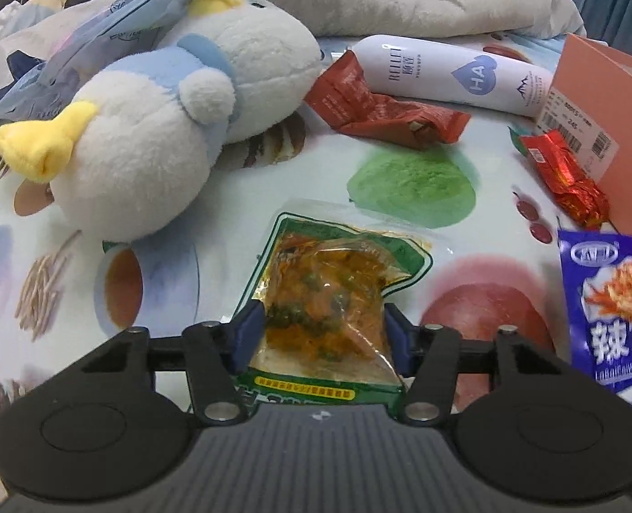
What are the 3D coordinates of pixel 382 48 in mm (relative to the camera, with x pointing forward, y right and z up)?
(252, 58, 181)

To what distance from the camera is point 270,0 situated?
30.0 cm

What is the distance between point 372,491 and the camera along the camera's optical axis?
44 mm

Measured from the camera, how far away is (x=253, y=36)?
6.88 inches

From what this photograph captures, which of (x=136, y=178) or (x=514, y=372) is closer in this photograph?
(x=514, y=372)

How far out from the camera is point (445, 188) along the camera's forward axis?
0.224 m

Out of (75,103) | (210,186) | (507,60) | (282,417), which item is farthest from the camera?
(507,60)

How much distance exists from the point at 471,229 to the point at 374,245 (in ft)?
0.294

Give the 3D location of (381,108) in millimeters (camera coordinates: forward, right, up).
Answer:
(256, 54, 121)

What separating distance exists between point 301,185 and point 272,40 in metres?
0.098

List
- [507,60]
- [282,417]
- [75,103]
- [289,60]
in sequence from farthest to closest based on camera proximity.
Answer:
[507,60]
[289,60]
[75,103]
[282,417]

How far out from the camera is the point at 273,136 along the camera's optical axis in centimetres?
25.1

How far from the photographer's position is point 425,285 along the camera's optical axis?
0.183 metres

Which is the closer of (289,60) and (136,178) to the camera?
(136,178)

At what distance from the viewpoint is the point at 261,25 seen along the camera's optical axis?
177 millimetres

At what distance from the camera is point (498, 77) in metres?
0.251

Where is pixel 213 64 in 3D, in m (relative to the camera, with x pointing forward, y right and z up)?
(0.168, -0.060, 0.110)

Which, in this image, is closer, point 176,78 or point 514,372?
point 514,372

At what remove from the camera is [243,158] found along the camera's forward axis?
0.777ft

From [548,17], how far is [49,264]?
0.874m

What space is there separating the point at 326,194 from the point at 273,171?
0.139ft

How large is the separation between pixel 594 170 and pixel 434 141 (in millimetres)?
156

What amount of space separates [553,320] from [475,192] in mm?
108
